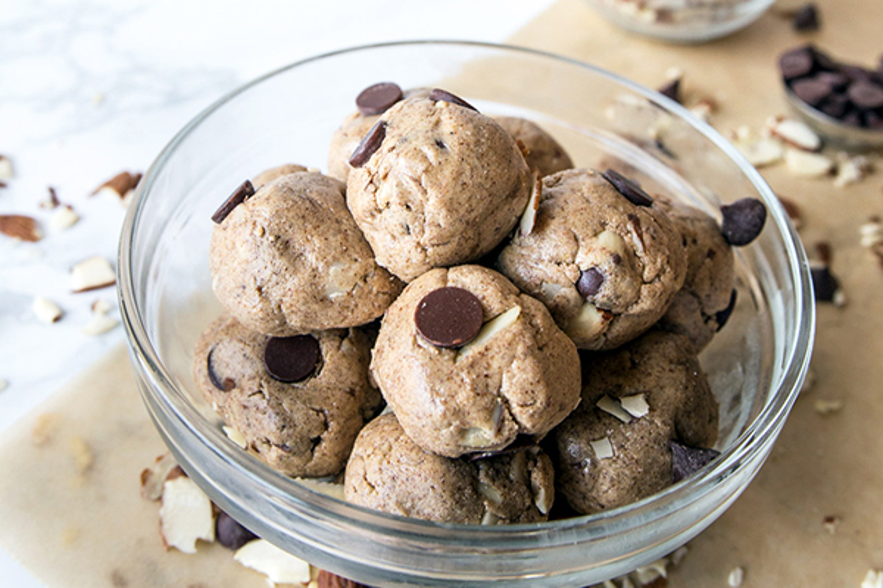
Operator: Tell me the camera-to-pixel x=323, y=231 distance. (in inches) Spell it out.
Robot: nine inches
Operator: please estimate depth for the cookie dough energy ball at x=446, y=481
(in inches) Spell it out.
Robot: nine inches
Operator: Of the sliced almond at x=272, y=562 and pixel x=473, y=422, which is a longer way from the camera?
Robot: the sliced almond at x=272, y=562
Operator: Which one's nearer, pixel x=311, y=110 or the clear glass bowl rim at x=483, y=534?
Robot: the clear glass bowl rim at x=483, y=534
